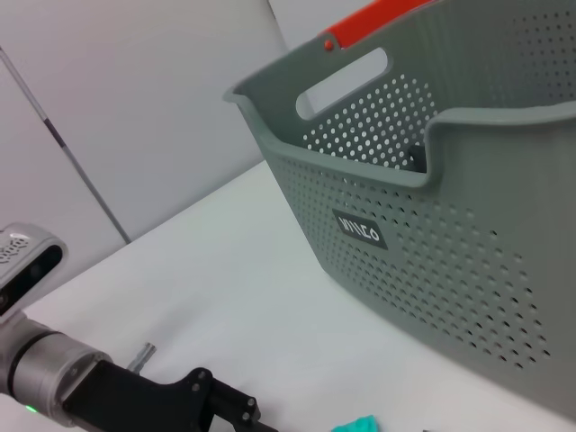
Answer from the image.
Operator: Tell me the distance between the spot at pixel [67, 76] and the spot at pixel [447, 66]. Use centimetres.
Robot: Estimated: 51.8 cm.
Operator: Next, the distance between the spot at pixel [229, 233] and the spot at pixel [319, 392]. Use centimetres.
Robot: About 33.8 cm apart.
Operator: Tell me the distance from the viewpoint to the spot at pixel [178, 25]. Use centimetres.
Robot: Roughly 81.2 cm from the viewpoint.
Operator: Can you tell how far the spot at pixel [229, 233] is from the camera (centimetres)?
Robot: 70.5 cm, roughly.
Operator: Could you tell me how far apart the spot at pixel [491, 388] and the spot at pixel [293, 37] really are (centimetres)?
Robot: Just about 65.5 cm.
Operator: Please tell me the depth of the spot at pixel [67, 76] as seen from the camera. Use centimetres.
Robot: Approximately 76.6 cm.
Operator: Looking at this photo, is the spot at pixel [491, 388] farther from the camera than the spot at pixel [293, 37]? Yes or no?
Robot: no
